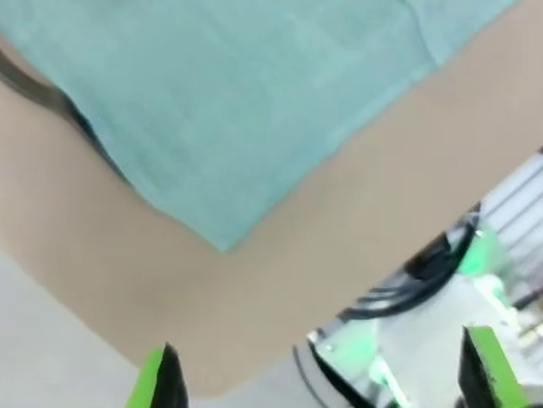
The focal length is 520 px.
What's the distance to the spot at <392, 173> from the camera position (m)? Roughly 0.359m.
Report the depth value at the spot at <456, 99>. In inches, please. 13.6in, roughly.
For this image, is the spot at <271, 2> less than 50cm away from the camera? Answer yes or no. yes
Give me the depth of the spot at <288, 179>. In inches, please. About 13.7in.
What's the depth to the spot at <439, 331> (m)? 0.493m.
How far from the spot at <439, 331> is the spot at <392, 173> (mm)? 218mm
